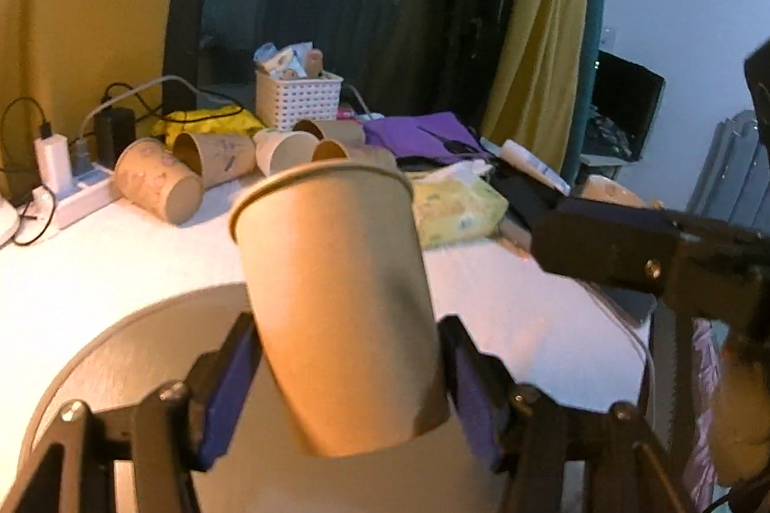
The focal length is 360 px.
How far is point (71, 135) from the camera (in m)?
0.318
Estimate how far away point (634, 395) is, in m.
0.208
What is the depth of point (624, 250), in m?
0.076
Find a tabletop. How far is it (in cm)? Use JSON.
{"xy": [54, 265], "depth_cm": 24.4}
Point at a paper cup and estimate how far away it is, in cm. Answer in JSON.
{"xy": [342, 298], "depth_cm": 9.1}
